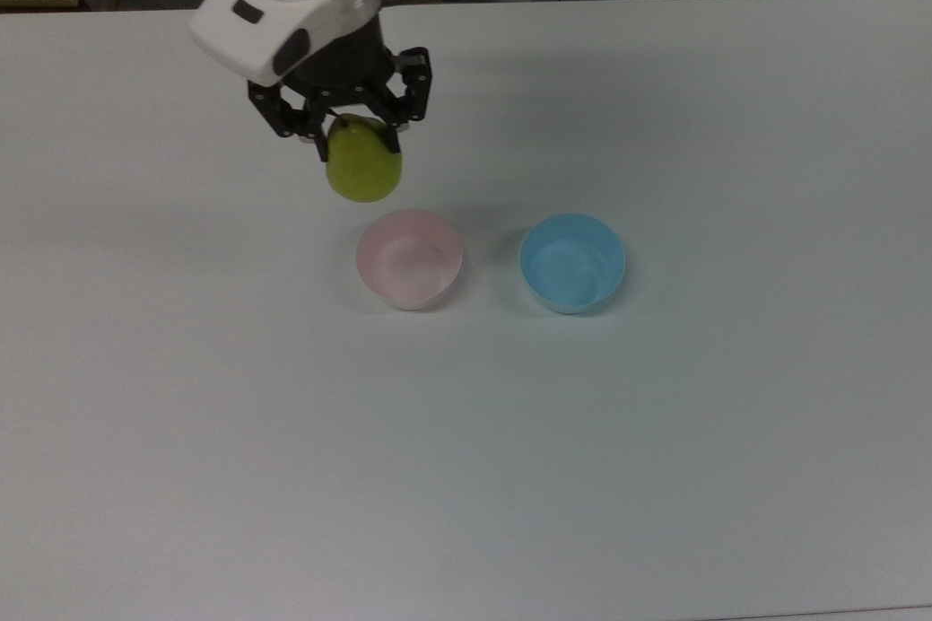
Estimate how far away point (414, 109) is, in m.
0.655
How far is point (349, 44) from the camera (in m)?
0.546
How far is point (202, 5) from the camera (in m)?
0.498
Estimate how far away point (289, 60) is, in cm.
50.4
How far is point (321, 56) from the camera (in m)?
0.550
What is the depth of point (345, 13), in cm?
51.5
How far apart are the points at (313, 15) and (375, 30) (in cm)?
7.5
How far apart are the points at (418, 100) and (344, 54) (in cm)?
10.2
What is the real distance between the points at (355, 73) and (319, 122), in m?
0.083
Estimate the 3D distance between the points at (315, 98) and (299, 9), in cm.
12.9
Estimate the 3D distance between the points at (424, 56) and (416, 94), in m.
0.031
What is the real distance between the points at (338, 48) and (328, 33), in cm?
3.1
